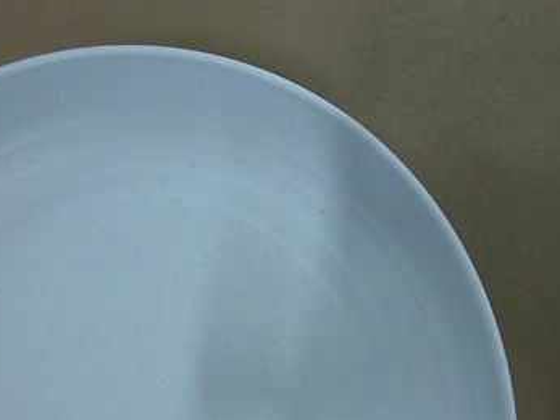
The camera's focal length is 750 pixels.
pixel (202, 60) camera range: 23 cm.
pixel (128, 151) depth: 24 cm.
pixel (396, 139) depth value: 24 cm.
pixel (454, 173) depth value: 23 cm.
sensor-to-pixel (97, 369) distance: 23 cm.
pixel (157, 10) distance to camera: 26 cm.
